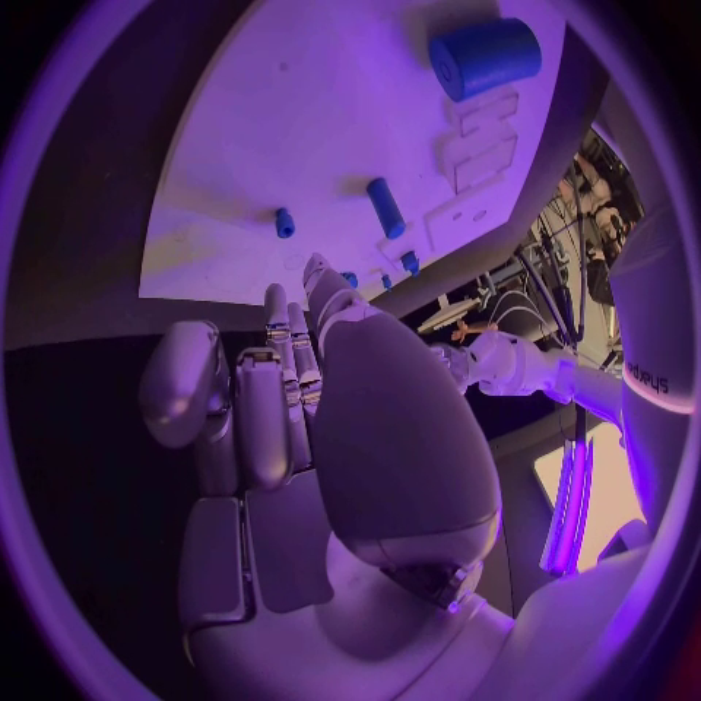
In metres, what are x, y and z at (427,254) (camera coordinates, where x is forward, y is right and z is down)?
(0.305, 0.140, -0.129)

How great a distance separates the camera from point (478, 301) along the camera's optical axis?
1.377 meters

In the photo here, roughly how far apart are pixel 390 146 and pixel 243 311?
0.762 ft

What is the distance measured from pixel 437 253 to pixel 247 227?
30.8cm

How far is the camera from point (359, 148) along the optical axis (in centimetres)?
10.9

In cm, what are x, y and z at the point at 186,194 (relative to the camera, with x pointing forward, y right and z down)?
(8.4, -9.9, -7.7)

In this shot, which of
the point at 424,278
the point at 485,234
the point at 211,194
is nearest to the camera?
the point at 211,194

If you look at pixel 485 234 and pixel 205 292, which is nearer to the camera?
pixel 205 292

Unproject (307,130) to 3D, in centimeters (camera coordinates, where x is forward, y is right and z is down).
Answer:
(8.7, -2.2, -10.3)

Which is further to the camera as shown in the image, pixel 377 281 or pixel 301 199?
pixel 377 281

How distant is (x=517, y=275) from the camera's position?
1116 mm

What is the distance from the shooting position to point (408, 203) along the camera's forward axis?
0.582ft

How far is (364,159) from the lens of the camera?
0.391 ft

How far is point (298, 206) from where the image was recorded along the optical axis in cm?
13.9

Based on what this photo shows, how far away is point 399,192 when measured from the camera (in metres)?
0.159

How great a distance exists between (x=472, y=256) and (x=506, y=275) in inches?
47.30

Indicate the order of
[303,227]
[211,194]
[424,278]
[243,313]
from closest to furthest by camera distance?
[211,194], [303,227], [243,313], [424,278]

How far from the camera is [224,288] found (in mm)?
186

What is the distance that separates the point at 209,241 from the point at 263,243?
4.8 cm

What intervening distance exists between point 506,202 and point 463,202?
0.115 m

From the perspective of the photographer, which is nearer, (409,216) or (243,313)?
(409,216)

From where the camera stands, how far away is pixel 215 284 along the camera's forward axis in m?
0.172

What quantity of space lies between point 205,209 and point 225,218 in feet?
0.056
